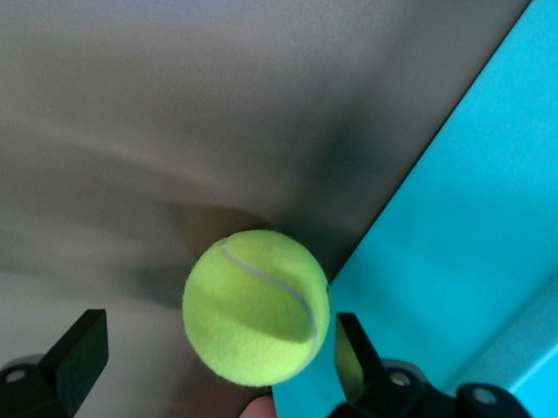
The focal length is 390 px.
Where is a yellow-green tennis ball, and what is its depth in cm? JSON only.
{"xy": [254, 297], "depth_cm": 15.0}
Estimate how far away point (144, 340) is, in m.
0.21
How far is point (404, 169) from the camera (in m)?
0.20
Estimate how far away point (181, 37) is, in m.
0.14
